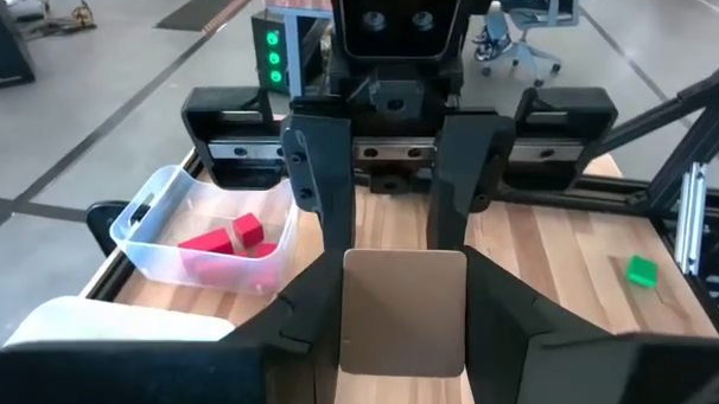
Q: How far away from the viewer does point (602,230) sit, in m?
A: 0.571 metres.
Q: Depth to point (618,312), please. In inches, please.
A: 18.4 inches.
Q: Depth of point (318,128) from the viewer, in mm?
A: 148 millimetres.
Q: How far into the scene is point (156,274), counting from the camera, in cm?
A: 46.9 centimetres.
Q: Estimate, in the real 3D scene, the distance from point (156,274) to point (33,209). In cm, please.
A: 183.5 centimetres.
